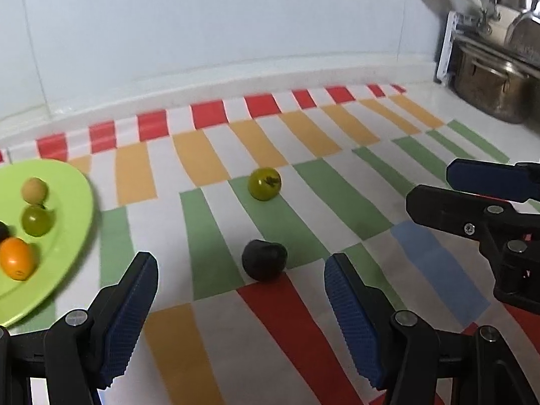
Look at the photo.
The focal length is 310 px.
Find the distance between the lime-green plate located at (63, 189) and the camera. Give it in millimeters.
265 millimeters
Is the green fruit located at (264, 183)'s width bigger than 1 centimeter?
yes
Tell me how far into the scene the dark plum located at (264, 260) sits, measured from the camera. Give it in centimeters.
19.4 centimeters
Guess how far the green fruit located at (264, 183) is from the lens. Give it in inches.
10.2 inches
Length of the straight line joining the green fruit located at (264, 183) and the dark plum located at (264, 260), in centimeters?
8.1 centimeters
